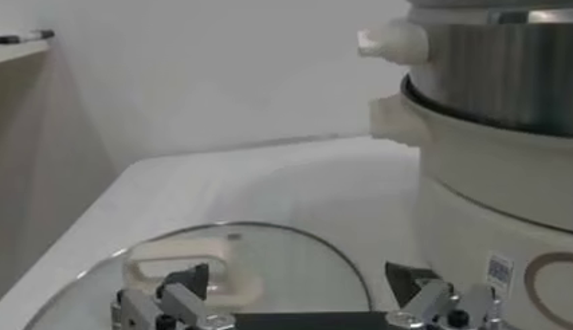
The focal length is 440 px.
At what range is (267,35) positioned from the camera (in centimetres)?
66.3

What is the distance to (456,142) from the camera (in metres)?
0.287

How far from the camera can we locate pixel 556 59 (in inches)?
8.79

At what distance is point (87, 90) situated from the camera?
71.7 centimetres

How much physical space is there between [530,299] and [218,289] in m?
0.214

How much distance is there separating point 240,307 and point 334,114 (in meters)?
0.423

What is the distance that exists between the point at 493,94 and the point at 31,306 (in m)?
0.420

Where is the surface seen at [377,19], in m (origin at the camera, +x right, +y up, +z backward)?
(0.130, 0.208, -0.642)

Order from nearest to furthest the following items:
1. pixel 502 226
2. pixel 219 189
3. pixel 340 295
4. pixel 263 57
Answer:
pixel 502 226 → pixel 340 295 → pixel 219 189 → pixel 263 57

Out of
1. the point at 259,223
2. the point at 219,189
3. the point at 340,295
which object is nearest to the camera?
the point at 340,295

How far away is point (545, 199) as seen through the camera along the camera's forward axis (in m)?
0.254

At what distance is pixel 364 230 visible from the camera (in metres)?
0.449

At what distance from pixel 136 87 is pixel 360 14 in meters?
0.367

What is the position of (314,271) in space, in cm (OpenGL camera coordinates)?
(2.4, -9.4, -39.1)

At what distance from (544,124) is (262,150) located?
495 millimetres

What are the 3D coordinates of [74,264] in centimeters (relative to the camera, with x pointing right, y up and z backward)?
(-22.4, -10.6, -45.7)

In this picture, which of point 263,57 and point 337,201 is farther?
point 263,57

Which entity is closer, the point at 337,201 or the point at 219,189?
the point at 337,201

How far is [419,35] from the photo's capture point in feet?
0.969

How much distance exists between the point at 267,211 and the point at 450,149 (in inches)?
10.37

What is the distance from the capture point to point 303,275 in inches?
15.30

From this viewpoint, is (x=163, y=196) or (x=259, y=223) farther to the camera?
(x=163, y=196)

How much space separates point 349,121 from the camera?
0.705m
